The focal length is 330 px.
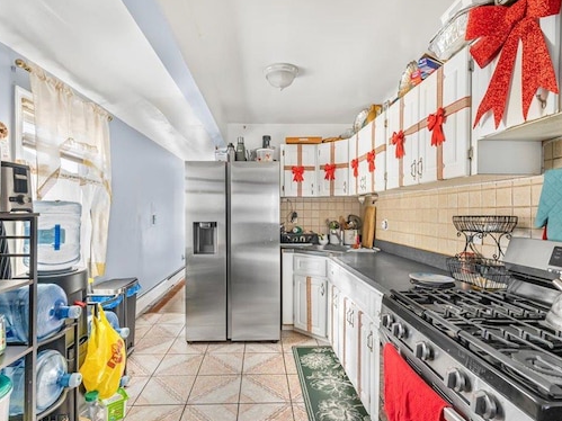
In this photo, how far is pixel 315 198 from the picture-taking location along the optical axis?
13.0 ft

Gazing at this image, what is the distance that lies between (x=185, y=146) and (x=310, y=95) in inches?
88.9

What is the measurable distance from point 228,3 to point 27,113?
1492mm

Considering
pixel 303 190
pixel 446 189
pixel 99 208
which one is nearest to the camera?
pixel 446 189

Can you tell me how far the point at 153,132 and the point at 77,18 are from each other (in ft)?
7.93

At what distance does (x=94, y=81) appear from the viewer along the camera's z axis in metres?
2.41

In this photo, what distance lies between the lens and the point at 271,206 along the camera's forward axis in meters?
3.27

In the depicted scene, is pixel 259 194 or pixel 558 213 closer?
pixel 558 213

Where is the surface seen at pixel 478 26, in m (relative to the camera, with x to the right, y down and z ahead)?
(0.78, -0.73, 1.32)

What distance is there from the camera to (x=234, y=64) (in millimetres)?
2543

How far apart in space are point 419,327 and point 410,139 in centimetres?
133

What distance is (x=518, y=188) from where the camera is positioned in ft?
5.45

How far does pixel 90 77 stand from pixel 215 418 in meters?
2.50

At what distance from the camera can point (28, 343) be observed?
1375 millimetres

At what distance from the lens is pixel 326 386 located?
2.40 m

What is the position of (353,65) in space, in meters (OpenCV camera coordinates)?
(0.57, -1.15, 2.60)

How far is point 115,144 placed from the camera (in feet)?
11.0

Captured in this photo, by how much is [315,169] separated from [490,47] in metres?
2.43

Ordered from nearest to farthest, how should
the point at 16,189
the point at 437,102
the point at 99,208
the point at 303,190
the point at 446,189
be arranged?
the point at 16,189 < the point at 437,102 < the point at 446,189 < the point at 99,208 < the point at 303,190

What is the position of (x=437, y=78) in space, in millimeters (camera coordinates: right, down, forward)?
(839, -711, 1780)

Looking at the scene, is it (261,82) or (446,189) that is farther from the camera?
(261,82)

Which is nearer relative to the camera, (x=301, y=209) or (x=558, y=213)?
(x=558, y=213)

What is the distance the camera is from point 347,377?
253 cm
